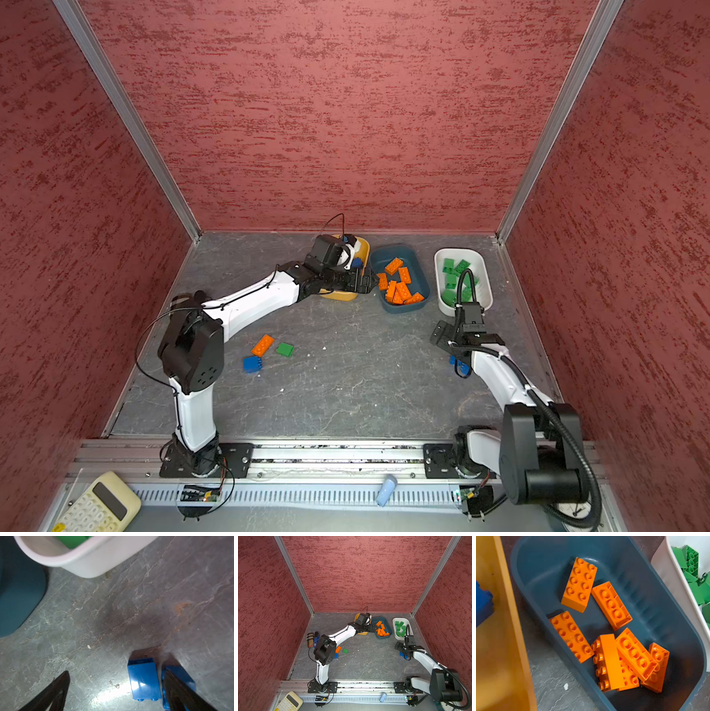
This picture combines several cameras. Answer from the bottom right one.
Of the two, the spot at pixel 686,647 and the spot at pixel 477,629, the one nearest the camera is the spot at pixel 477,629.
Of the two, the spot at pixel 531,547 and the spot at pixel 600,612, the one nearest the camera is the spot at pixel 531,547.
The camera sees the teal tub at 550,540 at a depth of 26 centimetres.
